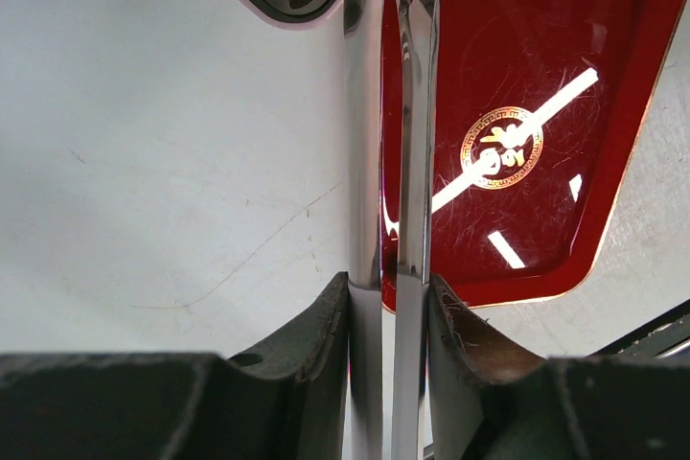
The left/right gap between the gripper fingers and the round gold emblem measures 2.6 inches right.
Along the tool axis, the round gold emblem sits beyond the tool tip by 5.1 inches.
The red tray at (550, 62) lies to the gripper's right.
